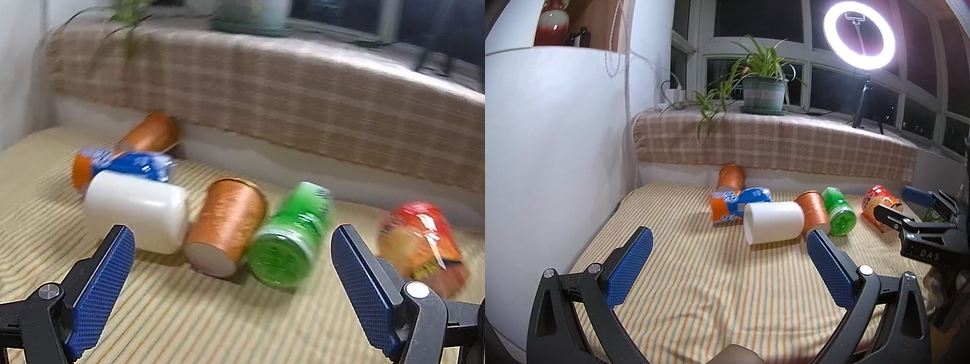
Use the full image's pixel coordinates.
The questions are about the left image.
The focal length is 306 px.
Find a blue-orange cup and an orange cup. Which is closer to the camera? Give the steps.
Blue-orange cup: pixel (120, 164), depth ≈ 33.9 cm
Orange cup: pixel (227, 231), depth ≈ 26.7 cm
Depths: 26.7 < 33.9
Closer: orange cup
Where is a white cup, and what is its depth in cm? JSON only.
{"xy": [140, 209], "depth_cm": 26.8}
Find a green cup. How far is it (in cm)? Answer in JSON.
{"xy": [289, 243], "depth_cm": 24.9}
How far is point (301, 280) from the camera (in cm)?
25.4
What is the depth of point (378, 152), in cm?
36.9
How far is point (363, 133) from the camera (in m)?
0.368
